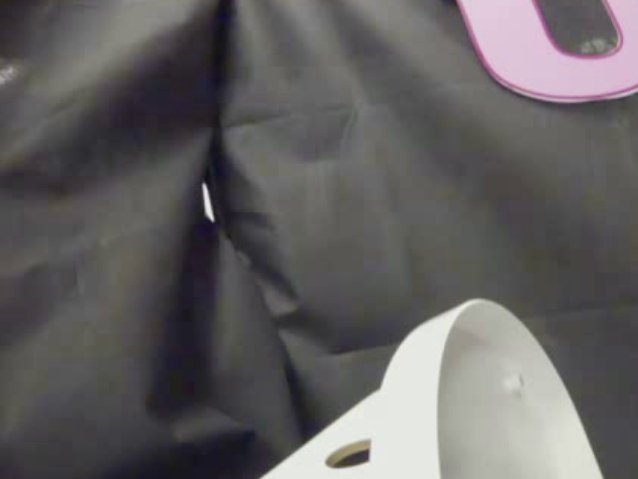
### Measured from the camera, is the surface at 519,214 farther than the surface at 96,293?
Yes.

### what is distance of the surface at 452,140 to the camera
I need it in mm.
609 mm.

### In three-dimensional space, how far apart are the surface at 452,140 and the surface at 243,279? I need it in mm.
321 mm.

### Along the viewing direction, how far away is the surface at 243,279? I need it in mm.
587 mm.

